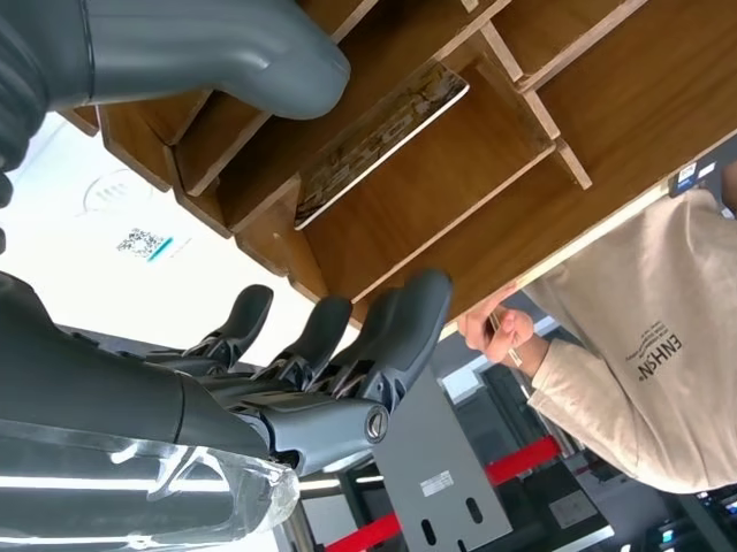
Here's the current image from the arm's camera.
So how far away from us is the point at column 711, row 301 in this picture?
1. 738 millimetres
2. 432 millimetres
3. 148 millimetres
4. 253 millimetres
1. 738 millimetres
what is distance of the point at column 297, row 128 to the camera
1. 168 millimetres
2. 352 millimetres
1. 168 millimetres
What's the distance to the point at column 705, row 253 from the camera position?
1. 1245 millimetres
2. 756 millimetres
2. 756 millimetres
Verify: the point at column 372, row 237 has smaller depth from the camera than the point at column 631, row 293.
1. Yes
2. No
1. Yes
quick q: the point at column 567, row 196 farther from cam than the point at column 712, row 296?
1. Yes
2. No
2. No
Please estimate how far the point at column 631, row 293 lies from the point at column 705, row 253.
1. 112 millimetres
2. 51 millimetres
1. 112 millimetres
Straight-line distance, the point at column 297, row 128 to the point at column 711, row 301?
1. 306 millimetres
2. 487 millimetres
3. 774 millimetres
3. 774 millimetres
